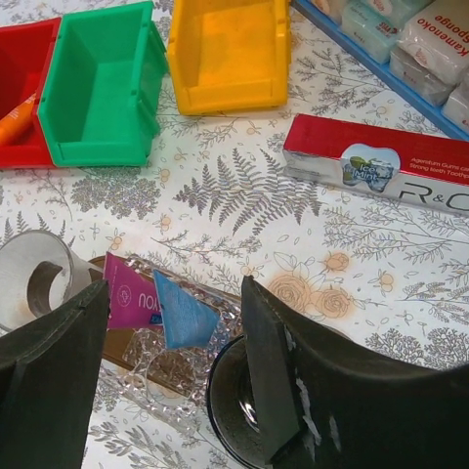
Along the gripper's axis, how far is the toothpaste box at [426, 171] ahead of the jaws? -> Approx. 167 mm
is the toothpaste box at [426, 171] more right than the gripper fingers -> Yes
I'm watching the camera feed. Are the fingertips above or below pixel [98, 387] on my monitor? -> Above
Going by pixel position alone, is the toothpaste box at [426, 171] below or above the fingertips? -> Above
